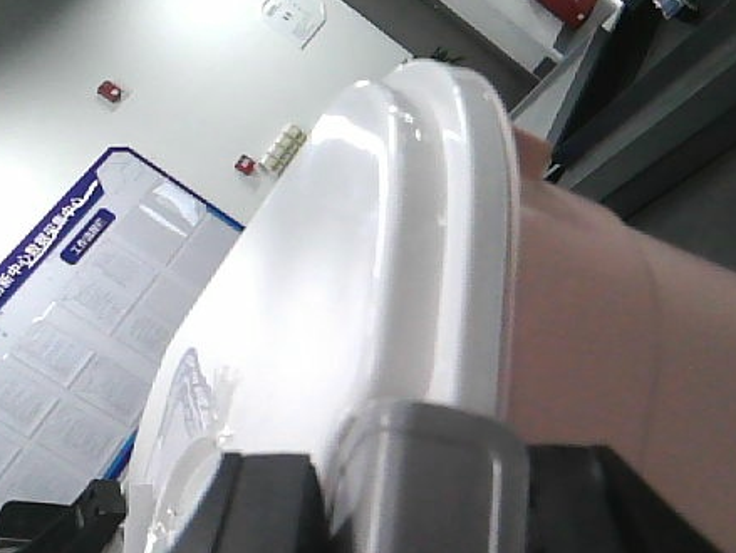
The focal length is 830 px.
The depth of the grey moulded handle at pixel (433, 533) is 9.2 centimeters.
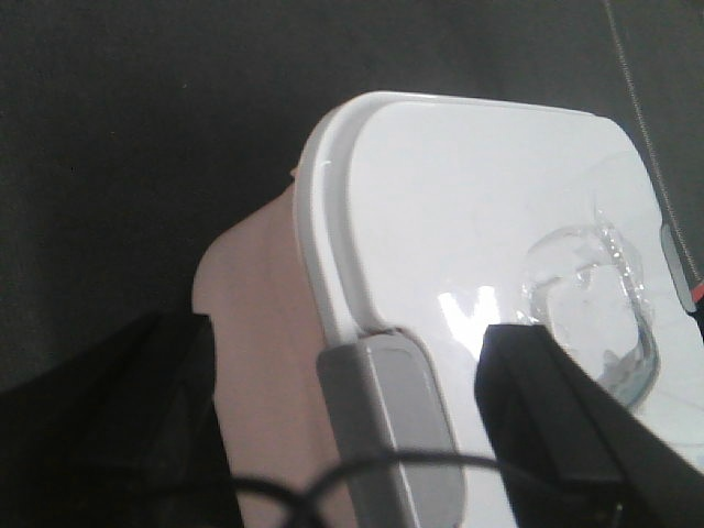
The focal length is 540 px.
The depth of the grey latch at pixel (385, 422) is 15.6 centimeters.
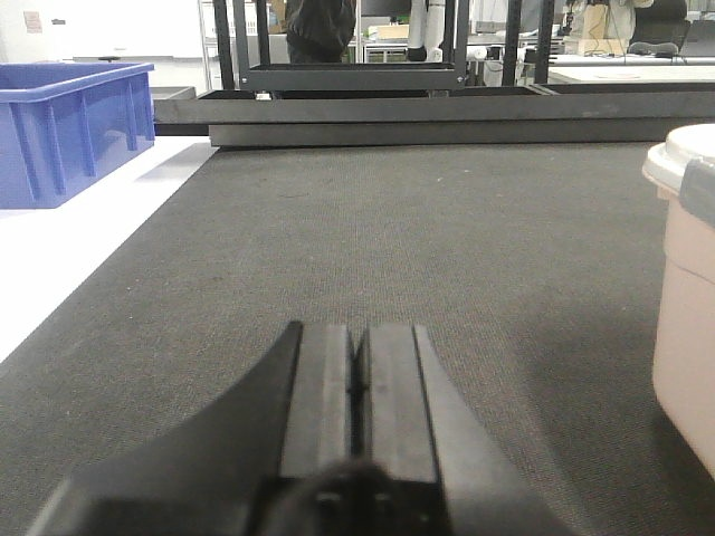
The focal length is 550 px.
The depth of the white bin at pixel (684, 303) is 25.9 centimeters.
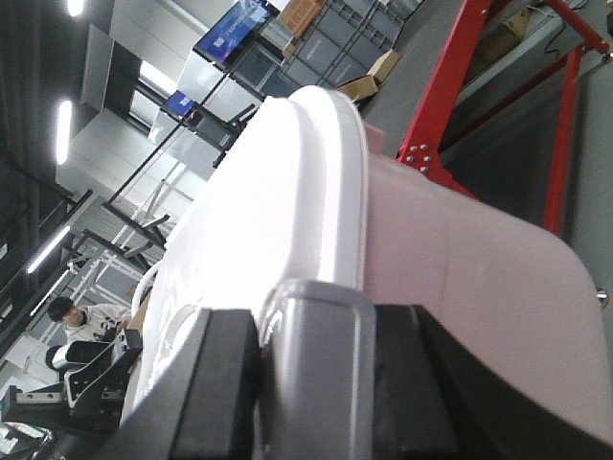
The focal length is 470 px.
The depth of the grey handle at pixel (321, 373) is 8.9 centimeters.
